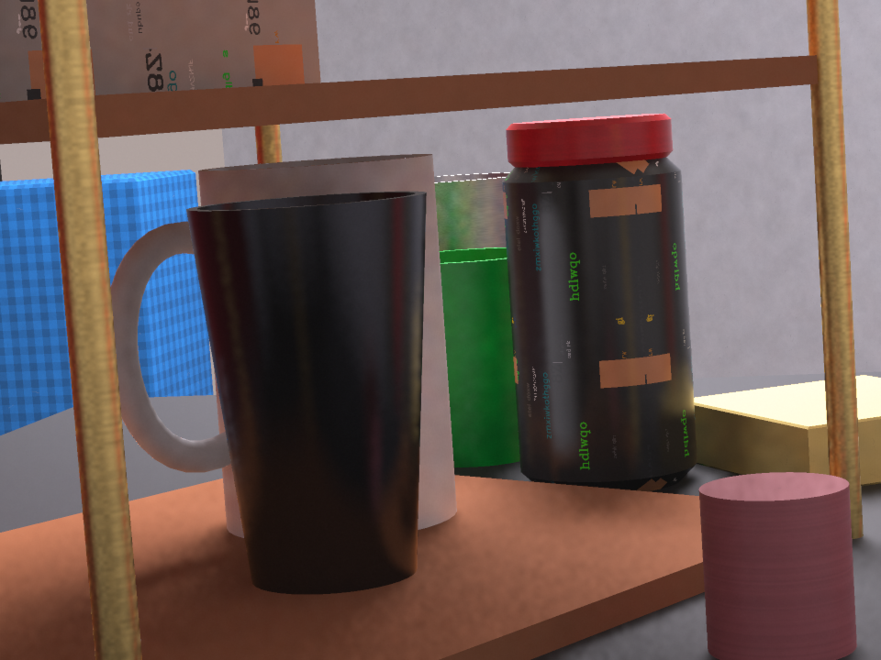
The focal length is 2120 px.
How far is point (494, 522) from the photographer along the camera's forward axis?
653 mm

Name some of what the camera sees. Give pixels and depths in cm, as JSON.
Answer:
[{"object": "cup", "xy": [319, 380], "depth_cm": 56.1}, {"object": "jar", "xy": [599, 302], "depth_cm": 71.5}]

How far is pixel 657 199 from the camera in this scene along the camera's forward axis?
719mm

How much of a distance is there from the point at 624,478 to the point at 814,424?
0.067 metres

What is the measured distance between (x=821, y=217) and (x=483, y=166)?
495.4 centimetres

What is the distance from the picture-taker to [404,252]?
0.569 m

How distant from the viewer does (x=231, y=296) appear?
1.851 feet

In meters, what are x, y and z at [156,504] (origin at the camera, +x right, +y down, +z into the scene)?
(-0.097, 0.060, 0.723)

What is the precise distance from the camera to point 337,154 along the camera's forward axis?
5964mm

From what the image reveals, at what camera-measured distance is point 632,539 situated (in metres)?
0.616

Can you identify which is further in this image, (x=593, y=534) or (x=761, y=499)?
(x=593, y=534)

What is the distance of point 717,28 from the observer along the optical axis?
4.968 metres

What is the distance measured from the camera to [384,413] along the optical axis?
570 millimetres

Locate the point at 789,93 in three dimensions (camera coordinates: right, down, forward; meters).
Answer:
(0.799, -0.543, 4.845)

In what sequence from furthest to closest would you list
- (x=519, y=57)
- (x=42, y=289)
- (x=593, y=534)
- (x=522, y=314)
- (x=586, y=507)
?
(x=519, y=57) → (x=42, y=289) → (x=522, y=314) → (x=586, y=507) → (x=593, y=534)

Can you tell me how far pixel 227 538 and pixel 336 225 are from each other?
5.66 inches

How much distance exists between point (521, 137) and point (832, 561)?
26.0 cm

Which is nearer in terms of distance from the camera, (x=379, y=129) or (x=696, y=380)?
(x=696, y=380)
